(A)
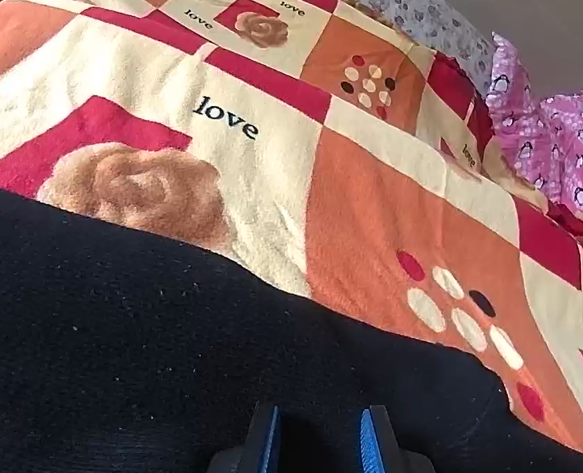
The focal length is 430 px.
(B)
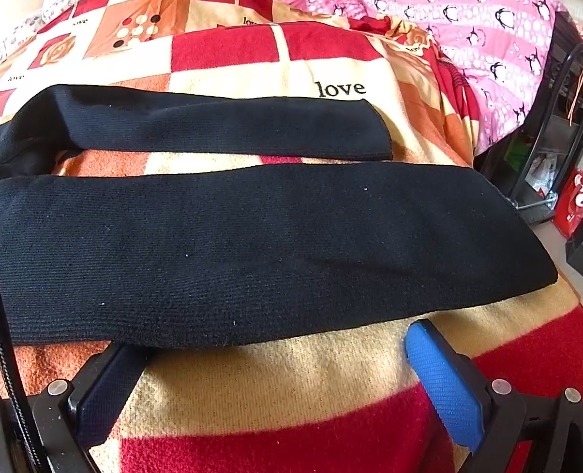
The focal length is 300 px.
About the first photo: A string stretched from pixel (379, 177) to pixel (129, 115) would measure 21 centimetres.
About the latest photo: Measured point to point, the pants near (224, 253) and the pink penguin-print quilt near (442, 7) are 92 centimetres apart.
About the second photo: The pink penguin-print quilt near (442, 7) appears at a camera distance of 58 centimetres.
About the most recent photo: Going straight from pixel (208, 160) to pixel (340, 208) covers 10 centimetres.
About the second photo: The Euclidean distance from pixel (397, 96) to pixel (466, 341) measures 25 centimetres.
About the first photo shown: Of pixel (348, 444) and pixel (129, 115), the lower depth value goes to pixel (348, 444).
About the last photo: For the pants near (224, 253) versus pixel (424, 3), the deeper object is pixel (424, 3).
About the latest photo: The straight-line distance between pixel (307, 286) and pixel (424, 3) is 98 centimetres.
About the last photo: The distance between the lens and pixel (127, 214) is 14 centimetres.
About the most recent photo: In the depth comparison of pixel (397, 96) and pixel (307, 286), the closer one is pixel (307, 286).
